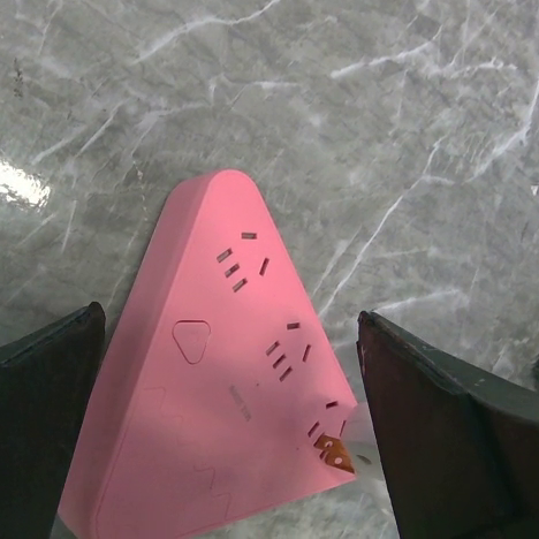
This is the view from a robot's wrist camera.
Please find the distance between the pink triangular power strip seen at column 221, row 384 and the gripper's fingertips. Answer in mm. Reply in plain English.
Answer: The gap from the gripper tips to the pink triangular power strip seen at column 221, row 384 is around 26 mm.
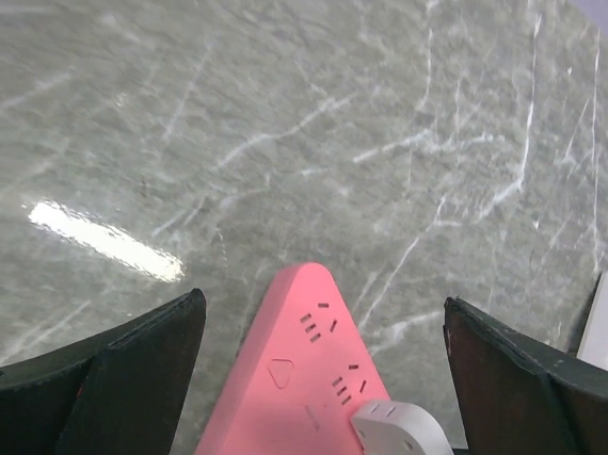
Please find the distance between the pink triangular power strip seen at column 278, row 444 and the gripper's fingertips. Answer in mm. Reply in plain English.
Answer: The gap from the gripper tips to the pink triangular power strip seen at column 278, row 444 is around 108 mm.
